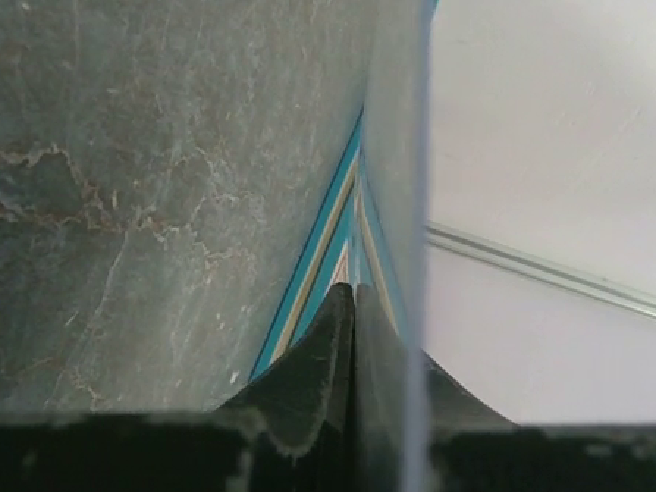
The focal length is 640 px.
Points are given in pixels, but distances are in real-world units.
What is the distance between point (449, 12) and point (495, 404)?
0.578 metres

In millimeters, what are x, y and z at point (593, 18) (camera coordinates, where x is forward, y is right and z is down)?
(516, 225, -193)

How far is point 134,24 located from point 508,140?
66.7cm

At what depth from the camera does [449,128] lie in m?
0.732

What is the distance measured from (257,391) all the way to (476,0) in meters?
0.529

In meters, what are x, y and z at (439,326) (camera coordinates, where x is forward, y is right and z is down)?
(0.950, 0.168, 0.121)

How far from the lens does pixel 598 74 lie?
570 millimetres

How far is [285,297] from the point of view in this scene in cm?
34.1

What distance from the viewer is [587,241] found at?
0.856 m

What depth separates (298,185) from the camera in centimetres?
28.1

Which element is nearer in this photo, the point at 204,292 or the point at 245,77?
the point at 245,77

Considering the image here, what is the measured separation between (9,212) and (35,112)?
1.3cm

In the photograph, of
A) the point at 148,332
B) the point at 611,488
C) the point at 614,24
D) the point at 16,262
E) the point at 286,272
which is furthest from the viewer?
the point at 614,24

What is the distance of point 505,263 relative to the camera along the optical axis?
3.187 feet

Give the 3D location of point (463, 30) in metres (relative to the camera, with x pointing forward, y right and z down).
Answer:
(0.579, 0.127, -0.202)

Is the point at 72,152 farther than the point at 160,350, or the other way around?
the point at 160,350

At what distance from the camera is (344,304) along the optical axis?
0.127m

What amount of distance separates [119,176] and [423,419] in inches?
2.64

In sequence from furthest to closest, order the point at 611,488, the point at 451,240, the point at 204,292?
1. the point at 451,240
2. the point at 204,292
3. the point at 611,488

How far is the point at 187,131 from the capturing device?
0.437 ft

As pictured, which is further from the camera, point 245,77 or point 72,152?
point 245,77

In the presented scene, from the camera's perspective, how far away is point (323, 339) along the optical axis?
108mm

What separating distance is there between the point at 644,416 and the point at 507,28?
64.2 cm
